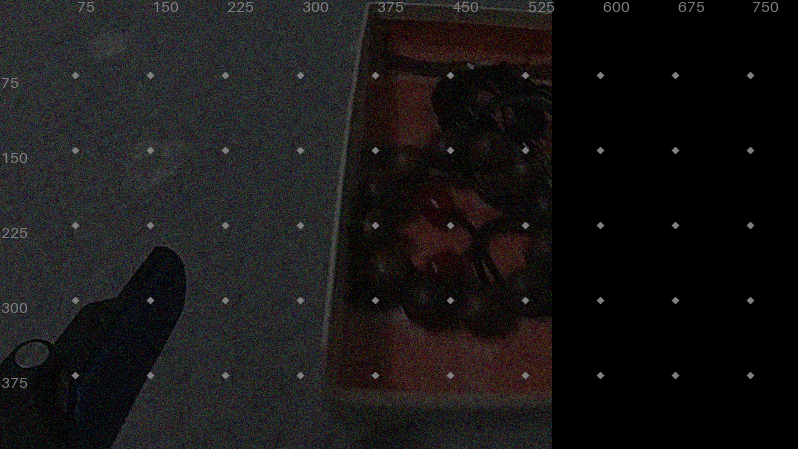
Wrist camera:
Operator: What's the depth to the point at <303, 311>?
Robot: 20 cm
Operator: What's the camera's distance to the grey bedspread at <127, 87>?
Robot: 31 cm
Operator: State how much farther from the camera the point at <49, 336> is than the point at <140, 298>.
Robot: 10 cm
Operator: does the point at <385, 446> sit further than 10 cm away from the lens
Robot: Yes
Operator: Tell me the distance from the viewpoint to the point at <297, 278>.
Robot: 21 cm
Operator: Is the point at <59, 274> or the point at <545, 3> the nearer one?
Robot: The point at <59, 274>
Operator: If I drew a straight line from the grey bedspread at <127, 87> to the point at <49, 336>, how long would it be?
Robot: 17 cm
